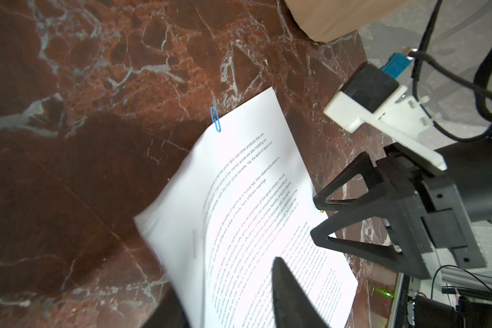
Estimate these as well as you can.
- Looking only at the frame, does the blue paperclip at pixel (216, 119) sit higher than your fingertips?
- yes
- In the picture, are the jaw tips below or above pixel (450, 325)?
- above
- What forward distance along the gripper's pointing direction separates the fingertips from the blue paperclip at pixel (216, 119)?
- roughly 0.10 m
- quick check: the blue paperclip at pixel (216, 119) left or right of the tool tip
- left
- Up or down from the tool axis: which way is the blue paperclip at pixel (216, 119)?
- up
